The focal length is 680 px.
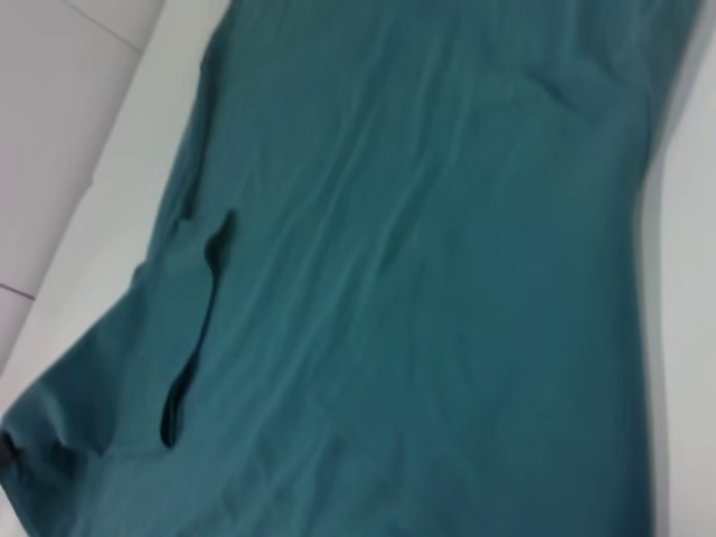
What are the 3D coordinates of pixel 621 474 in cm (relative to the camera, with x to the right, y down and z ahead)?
(8.0, 6.3, 21.2)

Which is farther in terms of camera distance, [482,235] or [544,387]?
[482,235]

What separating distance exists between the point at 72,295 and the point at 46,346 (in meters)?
0.058

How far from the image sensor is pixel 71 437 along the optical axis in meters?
0.493

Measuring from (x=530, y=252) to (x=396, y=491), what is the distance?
10.9 centimetres

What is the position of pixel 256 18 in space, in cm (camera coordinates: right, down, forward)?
(-10.3, -24.2, 65.2)

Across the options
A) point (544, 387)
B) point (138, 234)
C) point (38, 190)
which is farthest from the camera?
point (38, 190)

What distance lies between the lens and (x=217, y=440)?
385mm

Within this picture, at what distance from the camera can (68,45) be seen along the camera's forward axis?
91.0cm

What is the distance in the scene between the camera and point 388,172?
0.373 metres

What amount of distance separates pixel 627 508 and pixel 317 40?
423 millimetres

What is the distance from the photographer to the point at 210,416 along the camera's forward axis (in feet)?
1.318

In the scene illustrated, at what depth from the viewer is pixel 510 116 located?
316 millimetres

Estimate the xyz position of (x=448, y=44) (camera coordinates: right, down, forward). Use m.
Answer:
(0.047, -0.129, 0.386)

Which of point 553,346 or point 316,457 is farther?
point 316,457

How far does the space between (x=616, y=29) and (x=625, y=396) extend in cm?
15.9

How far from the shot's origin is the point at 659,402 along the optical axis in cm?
21.4

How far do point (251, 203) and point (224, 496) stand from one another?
0.213 m

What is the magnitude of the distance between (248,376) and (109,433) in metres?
0.159

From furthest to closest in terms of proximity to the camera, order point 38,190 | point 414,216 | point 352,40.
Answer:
point 38,190
point 352,40
point 414,216

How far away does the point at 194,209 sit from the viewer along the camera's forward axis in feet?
1.843

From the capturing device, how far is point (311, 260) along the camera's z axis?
1.291 ft
